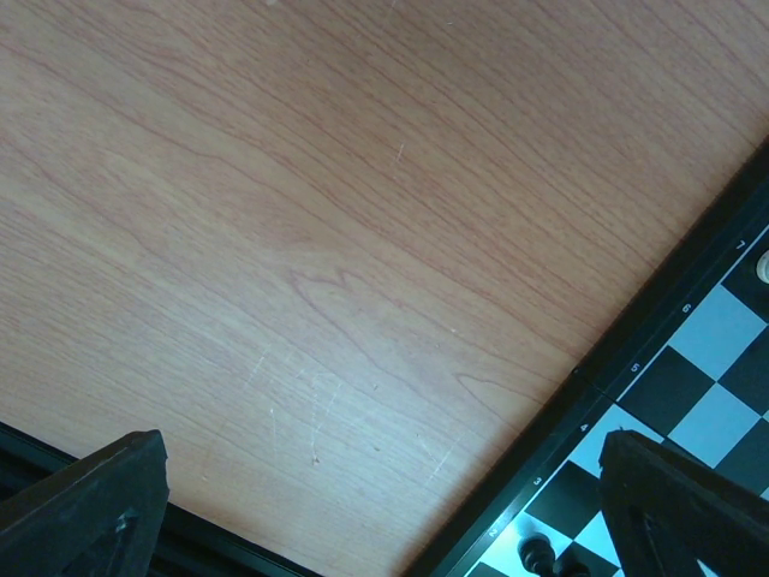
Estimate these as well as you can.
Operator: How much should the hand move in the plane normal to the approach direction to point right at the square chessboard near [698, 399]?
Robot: Right by 5.4 in / down by 2.3 in.
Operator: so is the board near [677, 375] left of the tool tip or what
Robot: No.
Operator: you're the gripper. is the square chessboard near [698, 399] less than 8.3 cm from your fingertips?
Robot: No.
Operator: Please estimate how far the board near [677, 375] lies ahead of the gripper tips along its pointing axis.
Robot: About 3.7 in.
